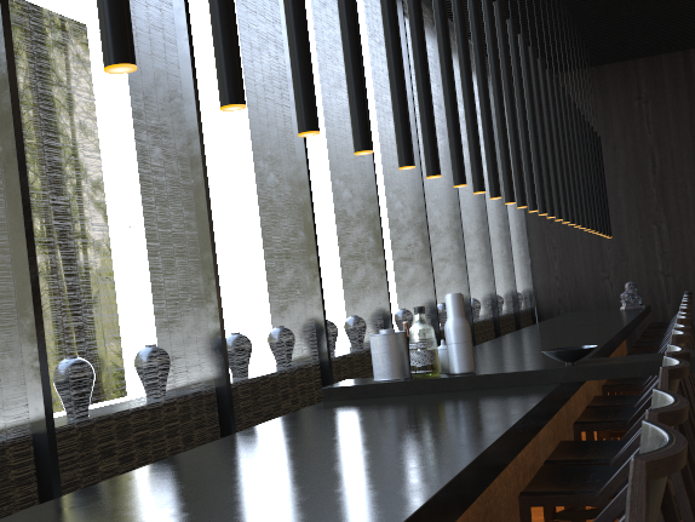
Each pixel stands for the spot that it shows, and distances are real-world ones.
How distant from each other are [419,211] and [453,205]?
1.51 meters

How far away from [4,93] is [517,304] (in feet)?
34.6

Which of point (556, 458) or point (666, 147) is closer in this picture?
point (556, 458)

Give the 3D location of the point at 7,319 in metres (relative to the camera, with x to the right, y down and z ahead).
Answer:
(-1.13, 0.19, 3.51)

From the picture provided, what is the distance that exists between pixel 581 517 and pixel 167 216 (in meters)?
2.37

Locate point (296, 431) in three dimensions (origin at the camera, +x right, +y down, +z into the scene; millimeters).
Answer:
(-175, 579, 3610)

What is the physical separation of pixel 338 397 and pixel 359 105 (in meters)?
1.66

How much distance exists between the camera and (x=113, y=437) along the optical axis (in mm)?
4061

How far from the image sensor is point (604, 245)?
48.4 feet

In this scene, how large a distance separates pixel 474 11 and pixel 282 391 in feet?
7.42

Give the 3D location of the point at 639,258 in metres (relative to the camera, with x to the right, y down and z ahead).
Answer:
(3.89, -0.02, 14.62)

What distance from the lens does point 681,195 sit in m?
14.5

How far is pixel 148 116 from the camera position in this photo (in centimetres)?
468

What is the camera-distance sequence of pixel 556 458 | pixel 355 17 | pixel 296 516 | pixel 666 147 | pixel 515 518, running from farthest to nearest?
1. pixel 666 147
2. pixel 515 518
3. pixel 556 458
4. pixel 355 17
5. pixel 296 516

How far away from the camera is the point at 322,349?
21.0ft

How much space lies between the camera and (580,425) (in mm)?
4782

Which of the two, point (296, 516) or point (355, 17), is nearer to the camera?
point (296, 516)

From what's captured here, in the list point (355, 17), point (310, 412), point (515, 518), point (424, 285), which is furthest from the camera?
point (424, 285)

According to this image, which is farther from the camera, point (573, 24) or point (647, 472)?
point (573, 24)

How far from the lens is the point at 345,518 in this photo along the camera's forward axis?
204 cm

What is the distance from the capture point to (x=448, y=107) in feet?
15.9

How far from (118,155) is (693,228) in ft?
37.5

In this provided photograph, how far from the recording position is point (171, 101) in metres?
5.06
